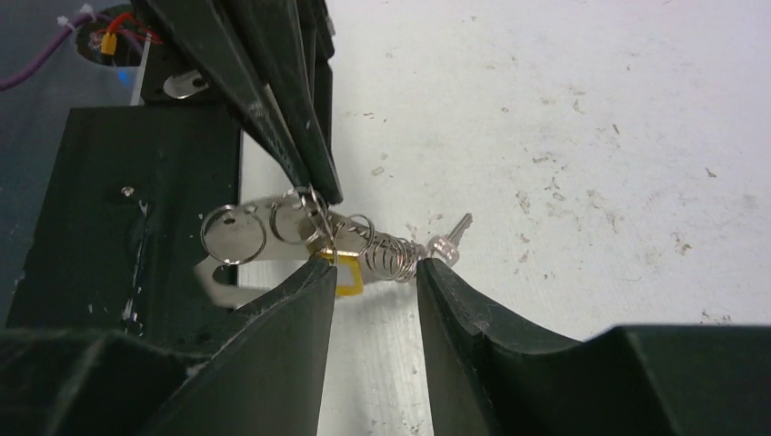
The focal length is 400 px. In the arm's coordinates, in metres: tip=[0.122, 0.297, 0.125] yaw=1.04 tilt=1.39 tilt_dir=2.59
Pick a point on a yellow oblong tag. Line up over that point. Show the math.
Yellow oblong tag: at (345, 280)
Going straight down, the gripper lands at: (359, 340)
Error right in the picture ~ -0.011 m
Error up in the picture ~ 0.001 m
Picture right, in the arm's axes = (cos(yaw), sin(yaw)) = (cos(1.04), sin(1.04)) = (0.506, 0.862)
Picture up, in the arm's axes = (-sin(yaw), cos(yaw)) = (-0.862, 0.506)
Move = error right * picture right + error up * picture up = -0.011 * (0.506, 0.862) + 0.001 * (-0.862, 0.506) = (-0.006, -0.009) m
Target = tip + move = (0.122, 0.297) + (-0.006, -0.009) = (0.116, 0.288) m
Distance to move = sqrt((-0.006)**2 + (-0.009)**2) = 0.011 m
Lined up already (within 0.02 m)? 0.011 < 0.02, so yes
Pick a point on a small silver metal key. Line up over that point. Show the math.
Small silver metal key: at (451, 241)
Going straight down, the gripper lands at: (359, 340)
Error right in the picture ~ 0.067 m
Error up in the picture ~ 0.074 m
Picture right, in the arm's axes = (cos(yaw), sin(yaw)) = (cos(1.04), sin(1.04)) = (0.506, 0.862)
Picture up, in the arm's axes = (-sin(yaw), cos(yaw)) = (-0.862, 0.506)
Move = error right * picture right + error up * picture up = 0.067 * (0.506, 0.862) + 0.074 * (-0.862, 0.506) = (-0.030, 0.095) m
Target = tip + move = (0.122, 0.297) + (-0.030, 0.095) = (0.092, 0.392) m
Distance to move = sqrt((-0.030)**2 + 0.095**2) = 0.100 m
Lined up already (within 0.02 m)? 0.100 >= 0.02, so no
